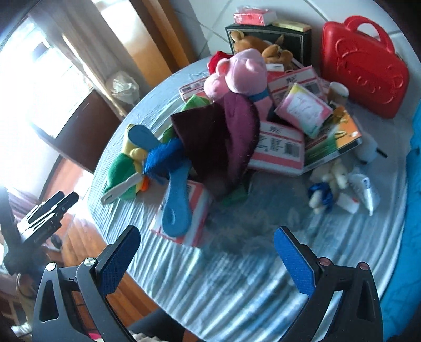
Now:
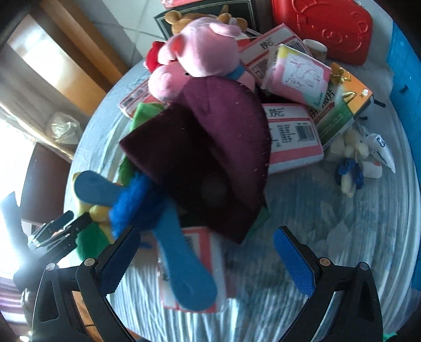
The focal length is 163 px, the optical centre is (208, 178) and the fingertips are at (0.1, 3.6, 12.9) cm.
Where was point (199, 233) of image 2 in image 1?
[196, 186]
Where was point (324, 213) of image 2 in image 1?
[290, 217]
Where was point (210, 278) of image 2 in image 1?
[189, 216]
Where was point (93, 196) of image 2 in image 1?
[140, 141]
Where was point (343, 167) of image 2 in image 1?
[316, 187]
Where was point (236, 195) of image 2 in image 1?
[227, 171]
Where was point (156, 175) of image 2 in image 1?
[186, 142]
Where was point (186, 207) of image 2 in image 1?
[196, 169]
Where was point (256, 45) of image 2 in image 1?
[284, 78]
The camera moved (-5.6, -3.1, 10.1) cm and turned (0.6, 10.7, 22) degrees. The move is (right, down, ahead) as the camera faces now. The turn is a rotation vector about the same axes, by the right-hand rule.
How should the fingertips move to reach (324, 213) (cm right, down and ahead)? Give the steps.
Same point in image 1: (290, 217)
Lens distortion: too large to triangulate
Depth by eye: about 19.6 cm
Right of the camera: about 17.6 cm
Down from the camera: about 5.3 cm
From the fingertips = (right, down, depth) - fingertips = (17.6, 5.3, 19.6) - (0.1, 3.6, 12.9) = (17.5, 1.7, 6.7) cm
Is that point where the fingertips would close? no
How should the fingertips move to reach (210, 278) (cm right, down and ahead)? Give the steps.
Same point in image 1: (189, 216)
Lens distortion: too large to triangulate
Depth by eye: about 16.0 cm
Right of the camera: about 0.2 cm
Down from the camera: about 11.4 cm
From the fingertips = (right, down, depth) - fingertips = (0.2, 11.4, 16.0) - (0.1, 3.6, 12.9) = (0.1, 7.8, 3.1) cm
Is that point where the fingertips would close? no
